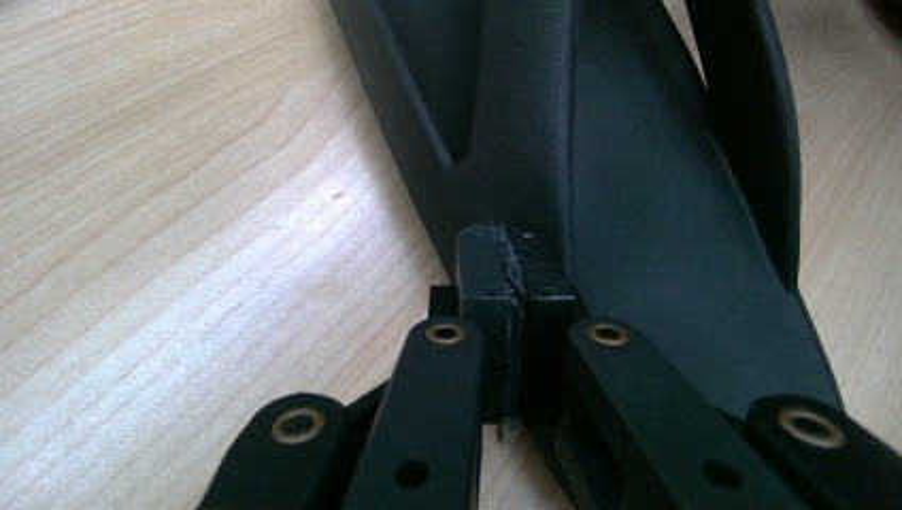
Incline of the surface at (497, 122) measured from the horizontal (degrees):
49
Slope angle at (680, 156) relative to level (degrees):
2
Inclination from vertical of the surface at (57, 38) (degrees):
90
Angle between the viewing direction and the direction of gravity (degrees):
23
